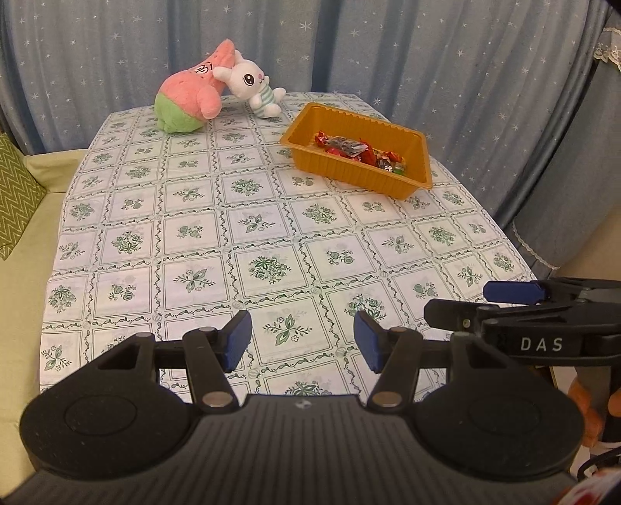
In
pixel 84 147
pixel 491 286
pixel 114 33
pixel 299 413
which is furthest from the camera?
pixel 84 147

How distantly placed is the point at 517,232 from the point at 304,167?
1.230 meters

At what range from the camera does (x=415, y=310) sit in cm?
35.7

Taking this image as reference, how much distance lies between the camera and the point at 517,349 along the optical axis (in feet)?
0.350

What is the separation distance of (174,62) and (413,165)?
85.3 centimetres

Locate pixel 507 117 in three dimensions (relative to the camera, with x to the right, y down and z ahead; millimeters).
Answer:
(912, -572, 958)

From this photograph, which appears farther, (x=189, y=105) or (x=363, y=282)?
(x=189, y=105)

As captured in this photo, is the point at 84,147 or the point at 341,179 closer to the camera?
the point at 341,179

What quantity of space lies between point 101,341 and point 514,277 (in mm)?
634

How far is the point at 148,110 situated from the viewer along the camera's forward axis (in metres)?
0.659

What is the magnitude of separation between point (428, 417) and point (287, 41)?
0.915 meters

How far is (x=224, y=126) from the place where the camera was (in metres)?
0.613

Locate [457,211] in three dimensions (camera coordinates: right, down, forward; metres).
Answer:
(0.305, -0.069, 0.513)

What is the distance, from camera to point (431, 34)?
71.6cm

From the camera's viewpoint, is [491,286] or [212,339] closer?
[212,339]

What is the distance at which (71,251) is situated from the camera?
0.340 m

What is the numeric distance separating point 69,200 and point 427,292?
0.628 meters

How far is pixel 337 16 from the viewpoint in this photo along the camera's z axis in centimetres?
70.3

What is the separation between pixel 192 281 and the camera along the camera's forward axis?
1.141 feet

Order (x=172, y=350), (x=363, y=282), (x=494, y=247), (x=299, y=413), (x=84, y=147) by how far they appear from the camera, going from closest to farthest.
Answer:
1. (x=299, y=413)
2. (x=172, y=350)
3. (x=363, y=282)
4. (x=494, y=247)
5. (x=84, y=147)

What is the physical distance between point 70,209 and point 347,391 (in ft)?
1.703

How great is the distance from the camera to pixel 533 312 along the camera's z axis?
110mm

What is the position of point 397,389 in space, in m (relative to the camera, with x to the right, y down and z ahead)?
(0.024, 0.036, 0.064)
